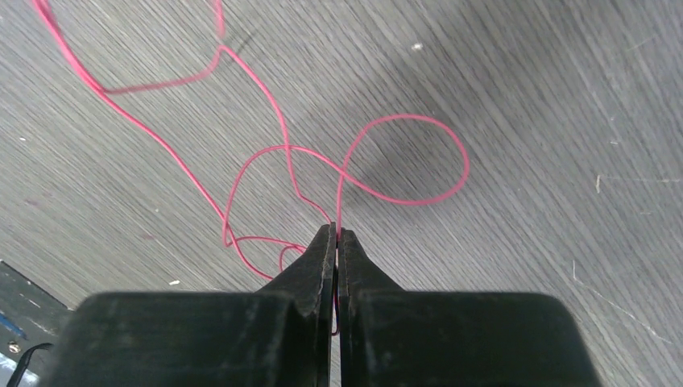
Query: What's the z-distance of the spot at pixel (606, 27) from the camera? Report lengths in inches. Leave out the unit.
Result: 4.7
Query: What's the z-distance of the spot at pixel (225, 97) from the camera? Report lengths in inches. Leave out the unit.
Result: 6.0
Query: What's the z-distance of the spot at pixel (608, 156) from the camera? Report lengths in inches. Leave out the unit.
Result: 5.5
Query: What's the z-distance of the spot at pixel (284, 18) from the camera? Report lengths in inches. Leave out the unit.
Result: 5.3
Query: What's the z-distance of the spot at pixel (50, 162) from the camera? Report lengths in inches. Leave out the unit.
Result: 7.3
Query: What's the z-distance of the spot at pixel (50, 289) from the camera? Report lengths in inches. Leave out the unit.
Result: 9.5
